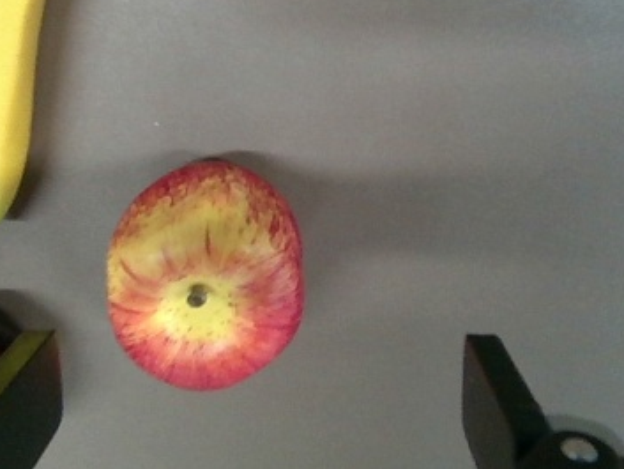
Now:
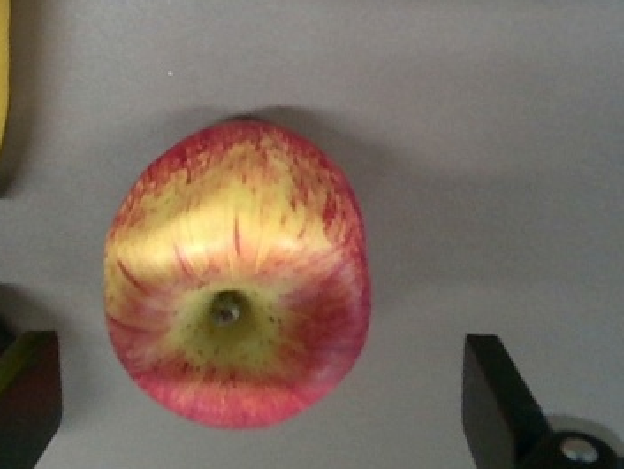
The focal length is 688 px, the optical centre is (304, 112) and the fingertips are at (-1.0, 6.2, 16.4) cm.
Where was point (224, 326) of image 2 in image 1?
[195, 310]
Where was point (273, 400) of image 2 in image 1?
[230, 365]
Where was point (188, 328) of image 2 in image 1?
[169, 311]
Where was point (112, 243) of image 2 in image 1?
[114, 248]
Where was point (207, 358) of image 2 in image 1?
[183, 333]
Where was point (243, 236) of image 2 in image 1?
[212, 242]
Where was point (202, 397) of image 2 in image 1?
[178, 363]
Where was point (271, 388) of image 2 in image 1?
[229, 356]
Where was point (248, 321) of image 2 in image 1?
[213, 306]
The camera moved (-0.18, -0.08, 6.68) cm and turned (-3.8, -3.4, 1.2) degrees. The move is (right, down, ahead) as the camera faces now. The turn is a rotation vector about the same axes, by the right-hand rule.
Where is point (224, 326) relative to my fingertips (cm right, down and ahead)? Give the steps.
Match in image 1: (195, 310)
Lens distortion: small
With the camera's turn undone = (195, 310) rotated by (3.8, 3.4, -1.2) degrees = (242, 262)
Disparity in y = 262 − 326 = -64 px
Pixels from centre = 262 − 112 = 150 px
Depth = (focal length × move down − pixels from centre × move ahead) ÷ disparity = (688 × (-0.08) − 150 × 6.68) ÷ (-64) = (-55.04 − 1002) ÷ (-64) = -1057.04 ÷ (-64) = 16.5 cm
Right of the camera = (x − centre x) × depth ÷ focal length = (224 − 304) × 16.5 ÷ 688 = -1.9 cm
Down from the camera = (y − centre y) × depth ÷ focal length = (326 − 112) × 16.5 ÷ 688 = 5.1 cm
Offset = (right, down, depth) − fingertips = (-1.9, 5.1, 16.5) − (-1.0, 6.2, 16.4) = (-0.9, -1.1, 0.1) cm
Is that point where the fingertips would close? maybe
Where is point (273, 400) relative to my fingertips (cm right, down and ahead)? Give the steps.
Match in image 1: (230, 365)
Lens distortion: small
With the camera's turn undone = (230, 365) rotated by (3.8, 3.4, -1.2) degrees = (277, 314)
Disparity in y = 314 − 400 = -86 px
Pixels from centre = 314 − 112 = 202 px
Depth = (focal length × move down − pixels from centre × move ahead) ÷ disparity = (688 × (-0.08) − 202 × 6.68) ÷ (-86) = (-55.04 − 1349.36) ÷ (-86) = -1404.4 ÷ (-86) = 16.3 cm
Right of the camera = (x − centre x) × depth ÷ focal length = (273 − 304) × 16.3 ÷ 688 = -0.7 cm
Down from the camera = (y − centre y) × depth ÷ focal length = (400 − 112) × 16.3 ÷ 688 = 6.8 cm
Offset = (right, down, depth) − fingertips = (-0.7, 6.8, 16.3) − (-1.0, 6.2, 16.4) = (0.3, 0.6, -0.1) cm
Is that point where the fingertips would close? yes
